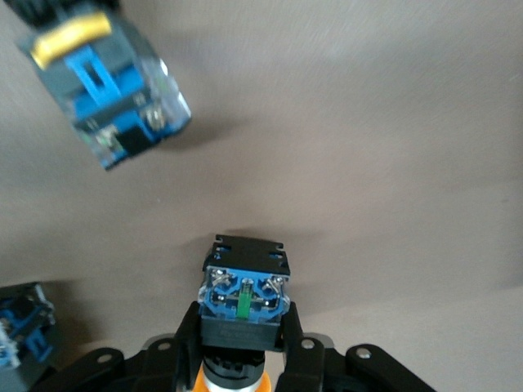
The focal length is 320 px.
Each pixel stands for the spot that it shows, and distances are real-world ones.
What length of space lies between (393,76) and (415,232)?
0.261 ft

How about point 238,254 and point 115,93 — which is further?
point 238,254

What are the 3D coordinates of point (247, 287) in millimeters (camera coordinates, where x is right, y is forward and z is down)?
(-7, 134, 37)

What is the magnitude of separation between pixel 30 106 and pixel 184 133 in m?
0.061

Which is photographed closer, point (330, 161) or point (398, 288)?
point (330, 161)

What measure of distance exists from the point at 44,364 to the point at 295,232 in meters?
0.137

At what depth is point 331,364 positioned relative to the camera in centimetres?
11.1

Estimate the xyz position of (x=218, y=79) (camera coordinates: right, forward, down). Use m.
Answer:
(-0.018, 0.128, -0.049)

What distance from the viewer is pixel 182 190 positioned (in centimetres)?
14.4

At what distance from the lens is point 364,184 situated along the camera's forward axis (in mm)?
151

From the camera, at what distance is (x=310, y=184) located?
0.148m

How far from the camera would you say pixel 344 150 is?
14.4 centimetres

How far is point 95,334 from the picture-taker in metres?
0.170

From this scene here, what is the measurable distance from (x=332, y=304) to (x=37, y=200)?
155 millimetres

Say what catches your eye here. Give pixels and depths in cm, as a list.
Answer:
- button (244, 298): 13.4 cm

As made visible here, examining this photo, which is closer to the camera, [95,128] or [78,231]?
[95,128]

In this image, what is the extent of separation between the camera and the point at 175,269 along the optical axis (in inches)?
6.25

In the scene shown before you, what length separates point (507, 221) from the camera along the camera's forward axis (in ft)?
0.548
